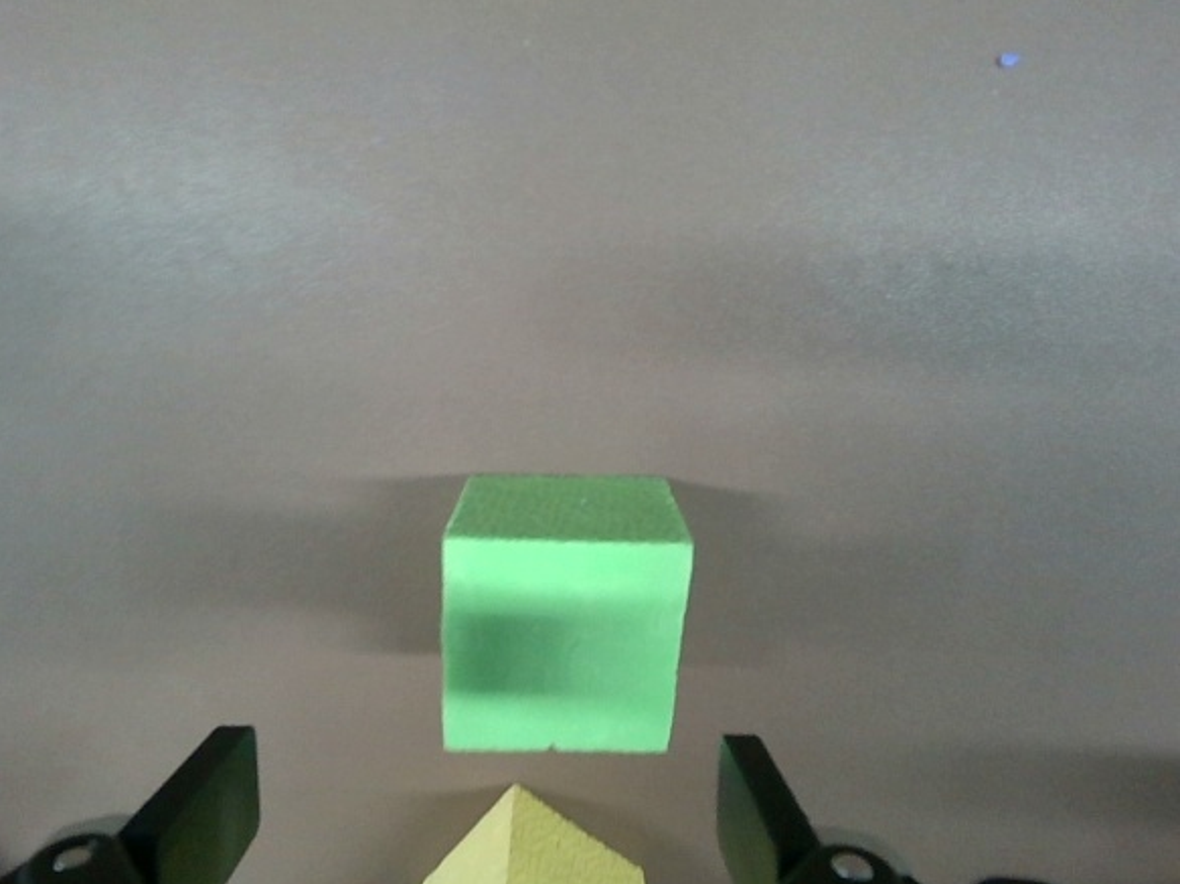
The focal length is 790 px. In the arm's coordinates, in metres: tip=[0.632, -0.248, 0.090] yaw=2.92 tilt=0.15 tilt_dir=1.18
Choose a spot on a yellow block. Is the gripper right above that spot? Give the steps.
Yellow block: pixel (529, 878)
Going straight down, the gripper lands at: (501, 689)
Error right in the image ≈ 0.005 m
Error up in the image ≈ -0.080 m
Image right, in the arm's axes = (cos(yaw), sin(yaw)) = (cos(2.92), sin(2.92)) = (-0.976, 0.220)
Image up, in the arm's axes = (-sin(yaw), cos(yaw)) = (-0.220, -0.976)
Move = error right * image right + error up * image up = 0.005 * (-0.976, 0.220) + (-0.080) * (-0.220, -0.976) = (0.013, 0.079) m
New position = tip + move = (0.632, -0.248) + (0.013, 0.079) = (0.645, -0.169) m
Length of the move = sqrt(0.013^2 + 0.079^2) = 0.080 m
Lined up (within 0.02 m)? 0.080 >= 0.02, so no
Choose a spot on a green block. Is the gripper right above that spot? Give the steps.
Green block: pixel (563, 613)
Going straight down, the gripper lands at: (501, 689)
Error right in the image ≈ 0.016 m
Error up in the image ≈ 0.021 m
Image right, in the arm's axes = (cos(yaw), sin(yaw)) = (cos(2.92), sin(2.92)) = (-0.976, 0.220)
Image up, in the arm's axes = (-sin(yaw), cos(yaw)) = (-0.220, -0.976)
Move = error right * image right + error up * image up = 0.016 * (-0.976, 0.220) + 0.021 * (-0.220, -0.976) = (-0.020, -0.017) m
New position = tip + move = (0.632, -0.248) + (-0.020, -0.017) = (0.612, -0.265) m
Length of the move = sqrt((-0.020)^2 + (-0.017)^2) = 0.026 m
Lined up (within 0.02 m)? 0.026 >= 0.02, so no
